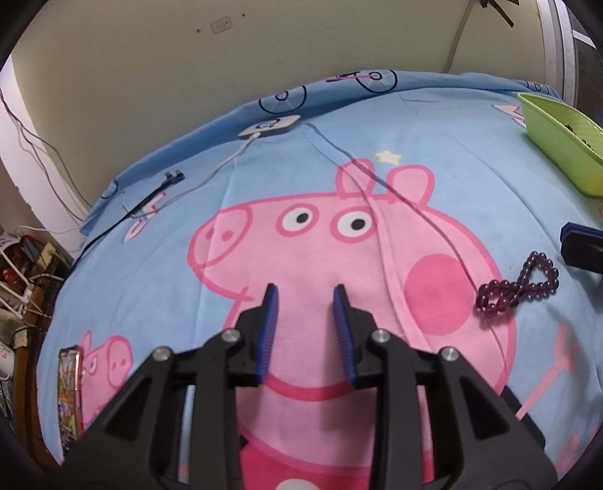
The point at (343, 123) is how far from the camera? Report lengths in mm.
approximately 278 mm
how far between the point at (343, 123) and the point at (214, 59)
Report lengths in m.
approximately 0.244 m
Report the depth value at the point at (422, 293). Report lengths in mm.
approximately 112 mm
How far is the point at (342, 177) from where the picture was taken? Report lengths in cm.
approximately 19.8 cm
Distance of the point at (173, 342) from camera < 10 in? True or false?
true
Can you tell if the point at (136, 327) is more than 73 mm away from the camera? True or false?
true
